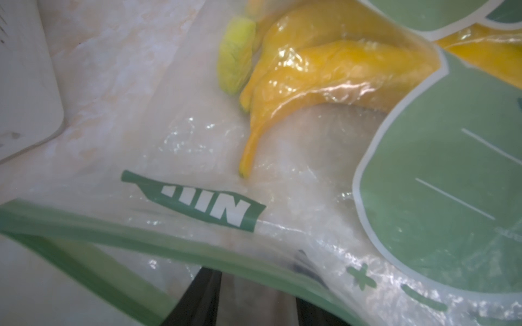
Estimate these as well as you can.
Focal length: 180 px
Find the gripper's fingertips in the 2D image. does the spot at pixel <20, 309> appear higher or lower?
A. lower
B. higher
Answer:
A
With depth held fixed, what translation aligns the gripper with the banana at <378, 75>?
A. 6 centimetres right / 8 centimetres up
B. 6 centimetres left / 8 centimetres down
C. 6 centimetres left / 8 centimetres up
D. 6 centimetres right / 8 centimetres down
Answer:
A
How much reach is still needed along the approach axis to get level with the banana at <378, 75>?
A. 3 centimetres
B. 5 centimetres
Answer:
A
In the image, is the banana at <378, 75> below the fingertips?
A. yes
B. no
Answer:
B
